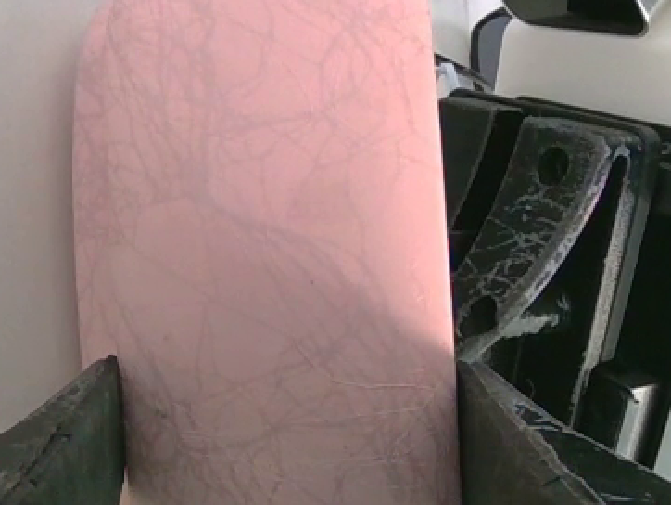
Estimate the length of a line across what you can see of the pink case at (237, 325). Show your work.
Actual size ~ 6.7 cm
Edges: (82, 334), (449, 313)
Size in the image = sqrt((449 - 82)**2 + (334 - 313)**2) = 368 px
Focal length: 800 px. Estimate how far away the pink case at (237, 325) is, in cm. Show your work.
Depth = focal length * actual size / size in the image = 800 * 6.7 / 368 = 14.6 cm
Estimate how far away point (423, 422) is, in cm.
13.3
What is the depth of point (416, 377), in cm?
13.3
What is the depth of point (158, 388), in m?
0.134
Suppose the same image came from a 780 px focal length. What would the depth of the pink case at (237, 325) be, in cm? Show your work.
Depth = focal length * actual size / size in the image = 780 * 6.7 / 368 = 14.2 cm
